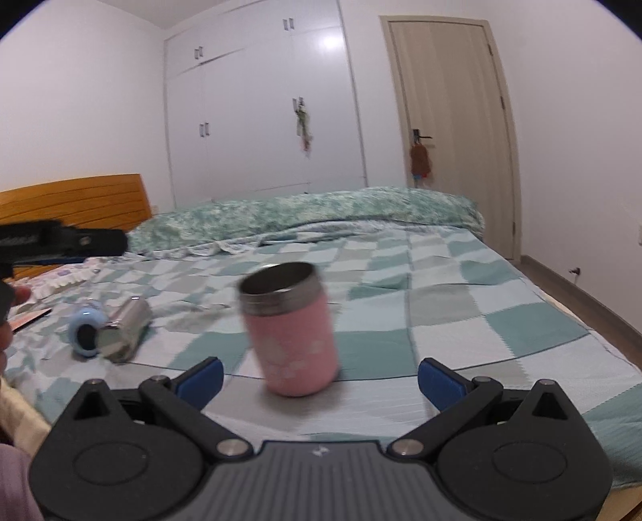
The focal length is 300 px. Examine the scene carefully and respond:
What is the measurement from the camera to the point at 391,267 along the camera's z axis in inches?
24.22

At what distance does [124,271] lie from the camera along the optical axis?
924 mm

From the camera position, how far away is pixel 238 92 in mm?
1962

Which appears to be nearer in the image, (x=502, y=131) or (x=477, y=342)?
(x=477, y=342)

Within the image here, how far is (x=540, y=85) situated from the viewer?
1.162 meters

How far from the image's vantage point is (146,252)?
1.173m

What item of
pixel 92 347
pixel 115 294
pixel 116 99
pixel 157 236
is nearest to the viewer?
pixel 92 347

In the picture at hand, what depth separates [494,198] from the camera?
1.886 m

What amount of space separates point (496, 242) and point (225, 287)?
2077mm

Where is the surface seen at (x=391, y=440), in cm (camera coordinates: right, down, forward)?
(4.8, 10.9, 19.3)

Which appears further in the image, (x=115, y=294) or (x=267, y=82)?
(x=267, y=82)

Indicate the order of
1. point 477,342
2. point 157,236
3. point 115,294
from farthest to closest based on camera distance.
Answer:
point 157,236 > point 115,294 > point 477,342

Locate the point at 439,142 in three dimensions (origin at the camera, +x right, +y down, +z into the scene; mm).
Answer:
(819, -1043, 1841)

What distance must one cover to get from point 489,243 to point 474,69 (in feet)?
4.519

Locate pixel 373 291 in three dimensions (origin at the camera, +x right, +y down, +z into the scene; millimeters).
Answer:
(77, 4, 474)

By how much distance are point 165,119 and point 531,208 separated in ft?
10.293

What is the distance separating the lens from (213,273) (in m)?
0.759

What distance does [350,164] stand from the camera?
79.65 inches

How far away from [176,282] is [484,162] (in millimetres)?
2111

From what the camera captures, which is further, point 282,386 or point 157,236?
point 157,236

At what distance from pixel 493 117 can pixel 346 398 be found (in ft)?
7.607

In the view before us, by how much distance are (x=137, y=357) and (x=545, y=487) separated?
448 millimetres

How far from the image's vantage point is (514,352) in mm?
245
